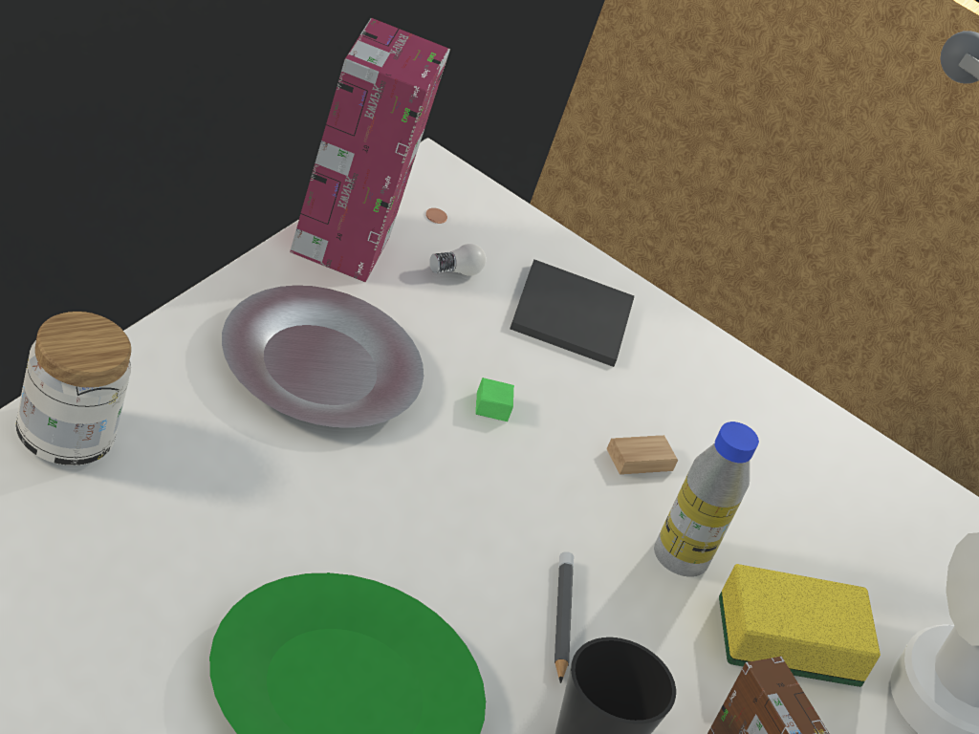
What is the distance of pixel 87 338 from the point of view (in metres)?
1.592

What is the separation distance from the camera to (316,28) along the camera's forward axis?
11.723ft

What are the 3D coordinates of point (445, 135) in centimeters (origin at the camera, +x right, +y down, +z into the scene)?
(-6.8, -35.5, 345.5)

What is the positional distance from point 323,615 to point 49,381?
0.252 meters

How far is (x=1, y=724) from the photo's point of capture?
1.445m

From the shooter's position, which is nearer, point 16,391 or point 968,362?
point 968,362

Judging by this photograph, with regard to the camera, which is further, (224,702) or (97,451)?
(97,451)

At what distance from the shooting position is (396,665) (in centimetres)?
156.9

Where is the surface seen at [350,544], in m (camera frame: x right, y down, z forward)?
(-0.102, 0.130, 1.649)

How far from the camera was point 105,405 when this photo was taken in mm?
1593

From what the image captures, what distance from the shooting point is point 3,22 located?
3353mm

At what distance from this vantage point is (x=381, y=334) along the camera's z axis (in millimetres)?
1813

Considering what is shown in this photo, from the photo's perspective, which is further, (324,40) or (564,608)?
(324,40)

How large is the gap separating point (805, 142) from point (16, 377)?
110.5 centimetres

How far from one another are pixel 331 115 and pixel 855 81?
0.608 m

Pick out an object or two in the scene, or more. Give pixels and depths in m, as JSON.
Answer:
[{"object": "block", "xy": [494, 399], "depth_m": 1.783}, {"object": "jar", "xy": [74, 388], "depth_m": 1.575}]

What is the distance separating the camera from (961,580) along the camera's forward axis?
1.619 metres

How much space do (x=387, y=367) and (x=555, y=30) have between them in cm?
206.3
